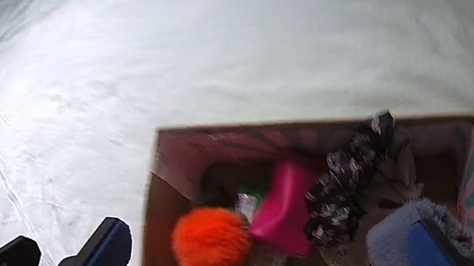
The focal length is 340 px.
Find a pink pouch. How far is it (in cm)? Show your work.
Pixel: (285, 207)
Edge pixels: (276, 249), (298, 153)
Apparent size = √((298 - 276)² + (249 - 153)²) = 98 px
Real size ≈ 9.6 cm
Distance from the camera = focal length × real size / apparent size = 340 × 9.6 / 98 = 33.3 cm
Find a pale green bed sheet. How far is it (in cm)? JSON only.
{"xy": [265, 1], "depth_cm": 48.5}
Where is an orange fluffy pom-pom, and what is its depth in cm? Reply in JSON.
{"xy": [212, 242], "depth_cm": 28.8}
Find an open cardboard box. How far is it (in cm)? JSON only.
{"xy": [155, 224], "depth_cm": 31.6}
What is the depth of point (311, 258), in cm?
33.8
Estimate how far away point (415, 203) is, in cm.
25.5
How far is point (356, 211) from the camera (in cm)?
28.4
